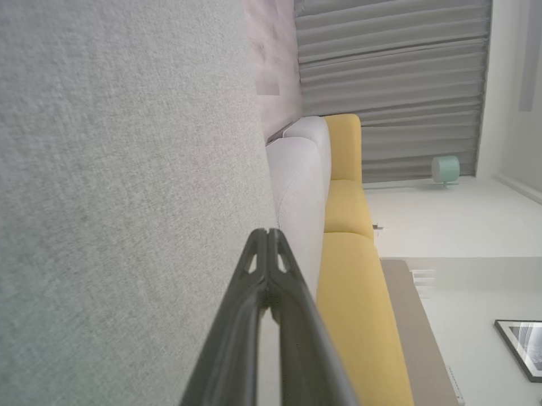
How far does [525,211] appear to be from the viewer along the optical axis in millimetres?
2365

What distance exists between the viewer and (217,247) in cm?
21.5

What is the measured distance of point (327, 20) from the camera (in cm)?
316.3

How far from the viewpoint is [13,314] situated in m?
0.090

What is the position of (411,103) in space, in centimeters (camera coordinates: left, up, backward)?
(-161.5, 114.8, -324.8)

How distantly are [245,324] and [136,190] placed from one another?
10.7cm

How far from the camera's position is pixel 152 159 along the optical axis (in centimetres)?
15.4

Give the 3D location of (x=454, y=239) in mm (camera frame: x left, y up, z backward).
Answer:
(-1384, -275, -2080)

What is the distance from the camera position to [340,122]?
271.5cm

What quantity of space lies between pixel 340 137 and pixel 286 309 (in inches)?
111.26

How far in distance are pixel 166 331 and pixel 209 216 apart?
84 mm

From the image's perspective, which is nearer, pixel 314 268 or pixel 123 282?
pixel 123 282

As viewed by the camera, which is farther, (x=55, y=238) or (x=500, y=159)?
(x=500, y=159)

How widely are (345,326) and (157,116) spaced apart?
3.449 ft

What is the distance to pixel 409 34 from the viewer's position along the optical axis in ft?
9.966

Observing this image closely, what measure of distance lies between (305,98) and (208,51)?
344.0 centimetres

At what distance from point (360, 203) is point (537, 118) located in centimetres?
203.8

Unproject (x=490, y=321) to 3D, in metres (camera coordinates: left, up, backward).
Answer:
(-1.304, -0.704, -1.591)

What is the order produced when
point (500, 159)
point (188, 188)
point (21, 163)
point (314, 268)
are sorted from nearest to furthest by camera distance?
1. point (21, 163)
2. point (188, 188)
3. point (314, 268)
4. point (500, 159)

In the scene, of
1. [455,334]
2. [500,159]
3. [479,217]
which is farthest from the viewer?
[500,159]

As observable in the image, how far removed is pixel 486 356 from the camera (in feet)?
4.450

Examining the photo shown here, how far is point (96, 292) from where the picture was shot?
119mm

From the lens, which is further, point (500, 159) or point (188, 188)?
point (500, 159)
